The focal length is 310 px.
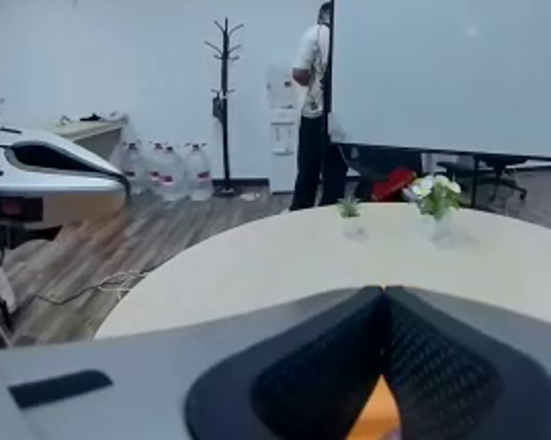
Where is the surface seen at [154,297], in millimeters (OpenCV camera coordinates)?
(-228, 148, 619)

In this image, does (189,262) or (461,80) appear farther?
(461,80)

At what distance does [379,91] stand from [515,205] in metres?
2.248

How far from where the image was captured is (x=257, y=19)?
2.814m

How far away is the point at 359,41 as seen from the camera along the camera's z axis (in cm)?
113.4

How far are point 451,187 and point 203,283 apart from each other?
57.2 cm

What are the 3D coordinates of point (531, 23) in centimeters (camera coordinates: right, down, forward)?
(93.1, -71.8, 73.0)

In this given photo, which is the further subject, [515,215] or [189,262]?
[515,215]

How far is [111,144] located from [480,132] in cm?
364.5

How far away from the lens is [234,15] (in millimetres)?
2822

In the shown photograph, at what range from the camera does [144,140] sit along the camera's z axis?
3.393 metres

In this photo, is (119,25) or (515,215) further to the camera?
(119,25)

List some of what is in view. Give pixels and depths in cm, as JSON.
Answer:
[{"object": "whiteboard", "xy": [470, 50], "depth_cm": 90.9}]

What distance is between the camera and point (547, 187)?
2.686m

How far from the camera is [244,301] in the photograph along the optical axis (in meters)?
0.586

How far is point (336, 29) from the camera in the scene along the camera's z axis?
45.81 inches

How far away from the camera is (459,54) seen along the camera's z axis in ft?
3.073

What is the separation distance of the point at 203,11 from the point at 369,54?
2511 millimetres
